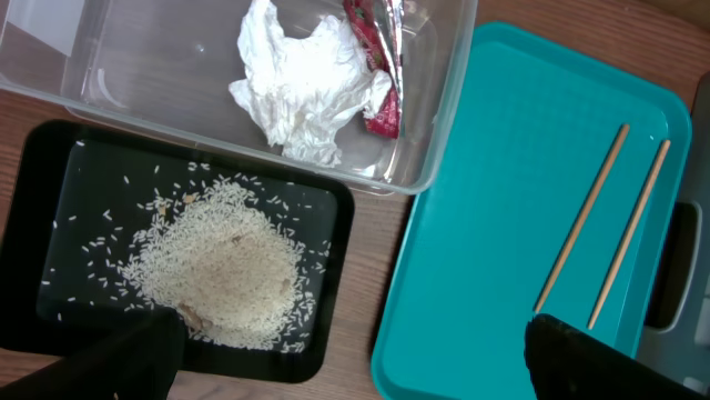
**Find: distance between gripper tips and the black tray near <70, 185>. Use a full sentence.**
The Euclidean distance from the gripper fingertips to the black tray near <70, 185> is 34.4 cm.

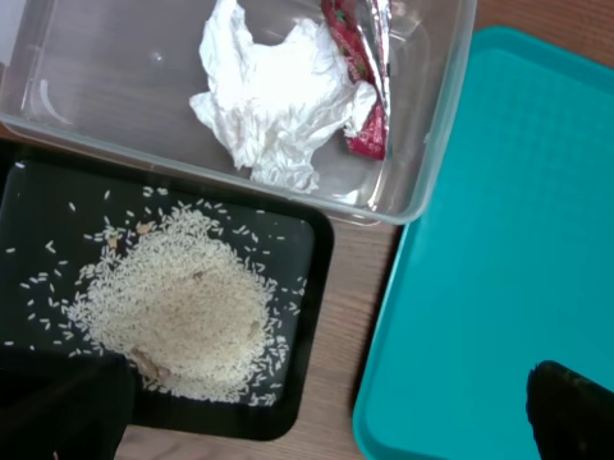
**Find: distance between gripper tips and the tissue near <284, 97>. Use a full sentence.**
The Euclidean distance from the gripper fingertips to the tissue near <284, 97> is 27.4 cm.

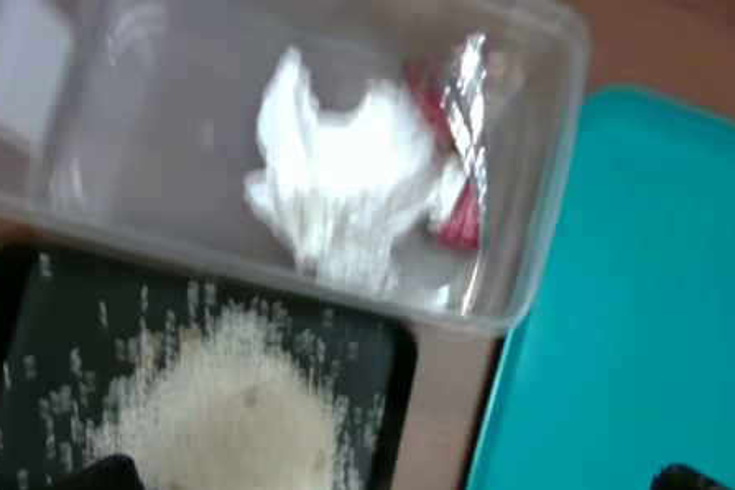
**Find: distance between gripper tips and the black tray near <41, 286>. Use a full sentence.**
The Euclidean distance from the gripper fingertips to the black tray near <41, 286> is 34.8 cm.

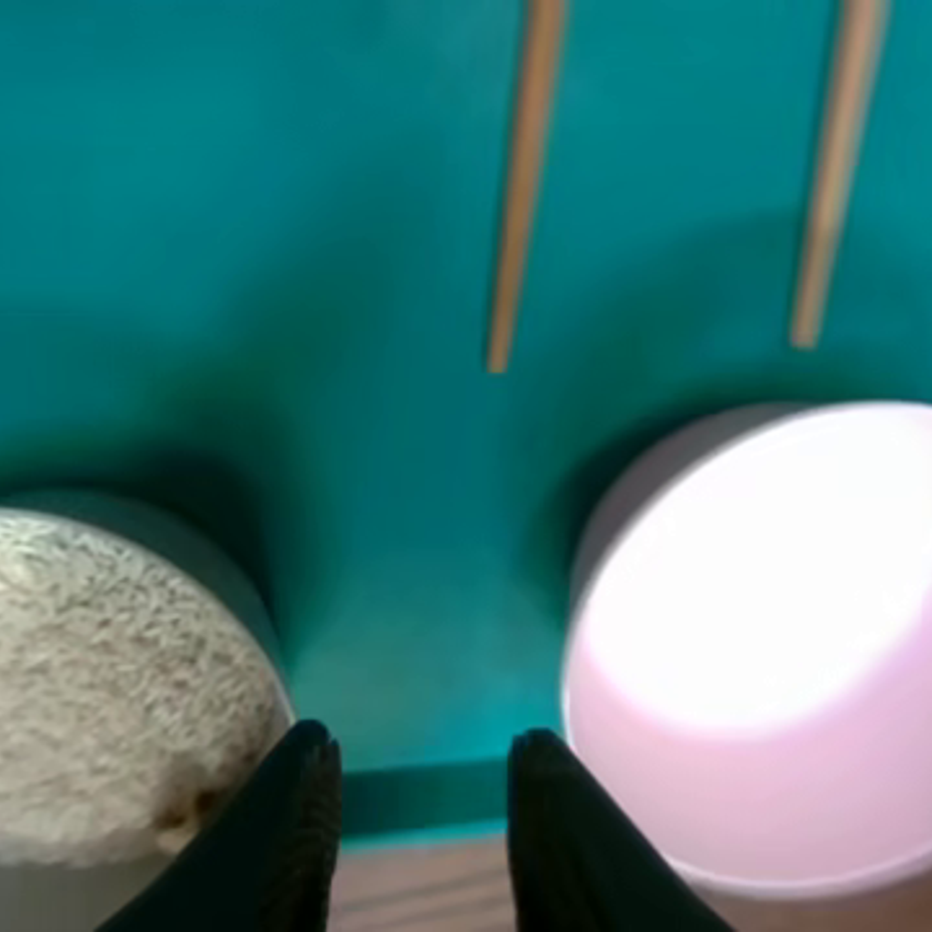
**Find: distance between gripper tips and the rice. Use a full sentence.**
The Euclidean distance from the gripper fingertips to the rice is 15.0 cm.

